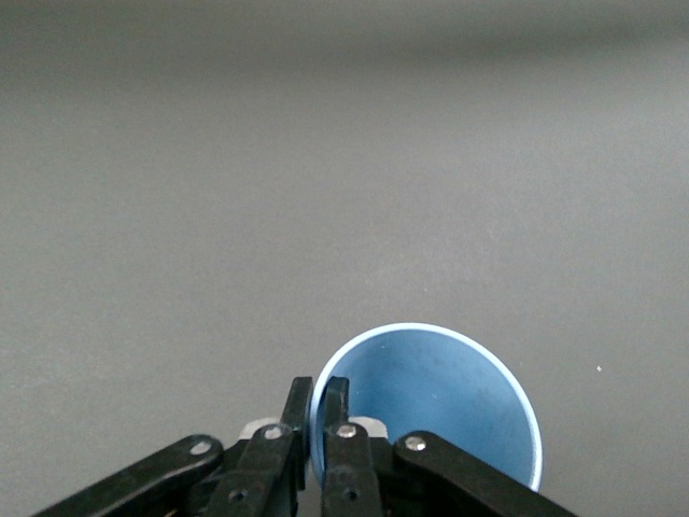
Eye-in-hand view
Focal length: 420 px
Q1. Depth to the spot at (x=261, y=371), please.
[a] 0.157 m
[b] 0.252 m
A1. [b]

Q2. distance from the spot at (x=18, y=96) to the cup at pixel (x=435, y=394)?
[a] 0.859 m
[b] 0.533 m
[c] 1.384 m
[d] 0.331 m
A2. [d]

Q3. Does the spot at (x=660, y=102) lie beyond 0.21 m of the camera?
[a] Yes
[b] No
A3. [a]

Q4. If I'm looking through this camera, how far away is the cup at pixel (x=435, y=394)?
[a] 0.411 m
[b] 0.121 m
[c] 0.182 m
[d] 0.273 m
A4. [c]

